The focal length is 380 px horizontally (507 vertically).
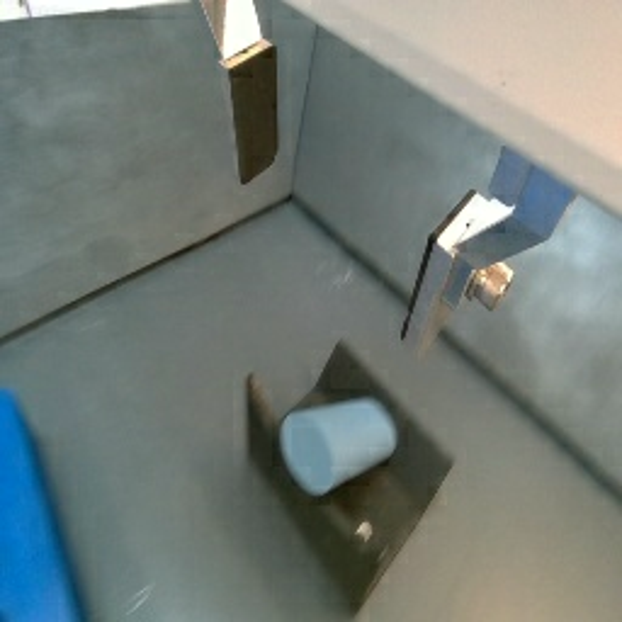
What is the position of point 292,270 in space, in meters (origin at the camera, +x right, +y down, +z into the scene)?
(-0.013, -0.038, 0.448)

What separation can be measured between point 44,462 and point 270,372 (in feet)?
0.617

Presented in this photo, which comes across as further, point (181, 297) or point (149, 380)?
point (181, 297)

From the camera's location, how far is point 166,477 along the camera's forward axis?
0.294 m

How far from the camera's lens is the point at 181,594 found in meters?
0.250

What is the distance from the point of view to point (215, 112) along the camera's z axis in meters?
0.464

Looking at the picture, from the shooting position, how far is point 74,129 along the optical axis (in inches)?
14.99

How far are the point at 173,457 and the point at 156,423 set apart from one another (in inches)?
1.20

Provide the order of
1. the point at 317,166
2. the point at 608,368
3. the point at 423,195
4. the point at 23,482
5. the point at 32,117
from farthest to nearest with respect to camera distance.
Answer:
the point at 317,166, the point at 423,195, the point at 32,117, the point at 608,368, the point at 23,482

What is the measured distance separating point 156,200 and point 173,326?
0.118 m

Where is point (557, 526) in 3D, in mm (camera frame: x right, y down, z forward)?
(203, 128, 301)

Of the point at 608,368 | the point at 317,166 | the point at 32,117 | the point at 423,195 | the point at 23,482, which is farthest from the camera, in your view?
the point at 317,166

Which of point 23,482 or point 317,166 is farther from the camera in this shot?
point 317,166

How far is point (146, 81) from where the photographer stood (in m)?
0.421

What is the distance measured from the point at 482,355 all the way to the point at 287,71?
376 millimetres

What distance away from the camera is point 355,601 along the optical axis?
244mm

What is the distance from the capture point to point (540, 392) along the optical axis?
354 millimetres

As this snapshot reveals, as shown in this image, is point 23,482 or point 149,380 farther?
point 149,380

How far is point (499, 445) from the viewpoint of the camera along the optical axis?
1.111 feet

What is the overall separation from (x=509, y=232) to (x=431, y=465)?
0.226 meters

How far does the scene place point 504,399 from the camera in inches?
14.56

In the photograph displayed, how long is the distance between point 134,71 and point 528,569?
510mm

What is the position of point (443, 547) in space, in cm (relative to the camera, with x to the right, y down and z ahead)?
(10.5, 13.2, 28.3)
